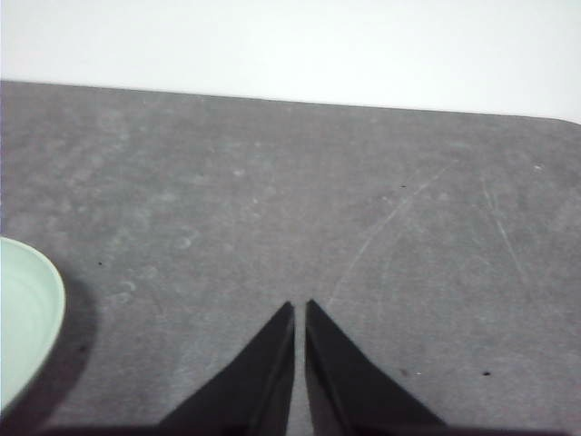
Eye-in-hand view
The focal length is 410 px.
Q: What forward distance along the approach axis separates the fingertips from the plate located at <27, 318> in millimeters? Number only.
A: 120
Q: Is the plate located at <27, 318> sitting left or right of the fingertips?
A: left
